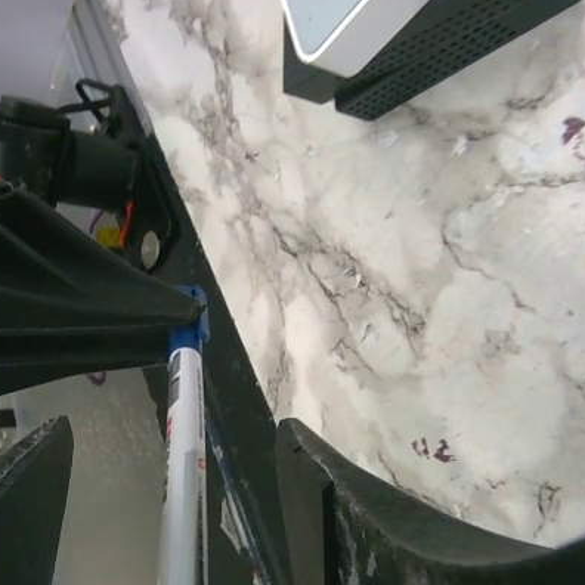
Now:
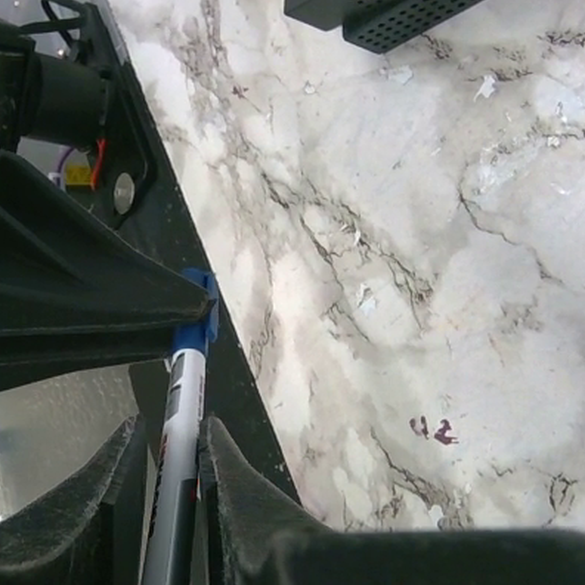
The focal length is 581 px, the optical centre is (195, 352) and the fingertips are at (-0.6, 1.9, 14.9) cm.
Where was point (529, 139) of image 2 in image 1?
[497, 188]
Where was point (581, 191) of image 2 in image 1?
[543, 230]
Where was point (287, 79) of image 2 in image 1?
[292, 144]
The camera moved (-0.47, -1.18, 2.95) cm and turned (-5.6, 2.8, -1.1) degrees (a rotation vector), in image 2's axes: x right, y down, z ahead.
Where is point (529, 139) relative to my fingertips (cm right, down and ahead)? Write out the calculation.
Match in image 1: (497, 188)
Lens distortion: small
Corrected for the turn = (497, 188) rotated by (5.6, -2.8, 1.1) degrees = (474, 135)
Parallax in x = 474 - 529 = -55 px
Pixels from centre = 474 - 195 = 279 px
Depth = (focal length * move right - pixels from centre * move ahead) / parallax = (581 * (-0.47) - 279 * 2.95) / (-55) = (-273.07 - 823.05) / (-55) = -1096.12 / (-55) = 19.9 cm
Right of the camera ≈ 11.6 cm
Down from the camera ≈ -7.5 cm
From the fingertips = (right, down, depth) - fingertips = (11.6, -7.5, 19.9) - (-0.6, 1.9, 14.9) = (12.2, -9.4, 5.0) cm
Between the fingers? no
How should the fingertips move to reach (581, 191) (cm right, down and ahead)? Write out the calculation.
Match in image 1: (543, 230)
Lens distortion: small
Corrected for the turn = (543, 230) rotated by (5.6, -2.8, 1.1) degrees = (516, 180)
Parallax in x = 516 - 581 = -65 px
Pixels from centre = 516 - 195 = 321 px
Depth = (focal length * move right - pixels from centre * move ahead) / parallax = (581 * (-0.47) - 321 * 2.95) / (-65) = (-273.07 - 946.95) / (-65) = -1220.02 / (-65) = 18.8 cm
Right of the camera ≈ 12.7 cm
Down from the camera ≈ -5.3 cm
From the fingertips = (right, down, depth) - fingertips = (12.7, -5.3, 18.8) - (-0.6, 1.9, 14.9) = (13.3, -7.2, 3.9) cm
Between the fingers? no
